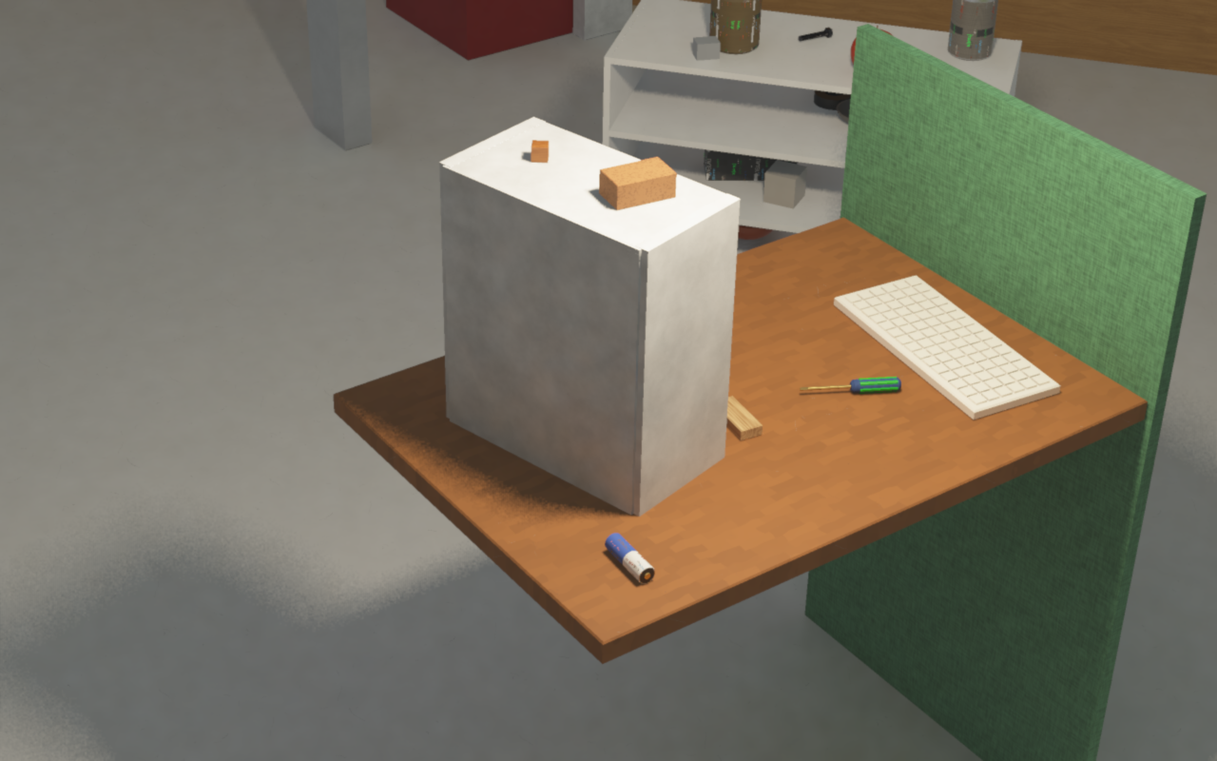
hey which is further back, the battery located at <629, 558> or the keyboard located at <946, 347>
Reply in plain English. Ranking the battery located at <629, 558> and the keyboard located at <946, 347> by depth, the farther comes out as the keyboard.
hey which is further back, the spot at <982, 223> or the spot at <645, 583>
Reply in plain English. Ranking the spot at <982, 223> and the spot at <645, 583> by depth, the farther comes out as the spot at <982, 223>.
hey which is further back, the screwdriver located at <865, 385> or the spot at <371, 532>
Reply in plain English. Ranking the screwdriver located at <865, 385> and the spot at <371, 532> by depth, the farther comes out as the spot at <371, 532>.
Tell me how far it is between the keyboard located at <946, 347> and the battery located at <629, 558>. Reply in plain English. In the real scene, the keyboard located at <946, 347> and the battery located at <629, 558> are separated by 2 ft, point to point.
What's the distance from my viewpoint to the cube located at <539, 151>? Reply in plain English. The range from the camera to the cube located at <539, 151> is 8 ft.
Is the spot at <499, 337> less than 4 ft away from where the picture was taken? Yes or no? no
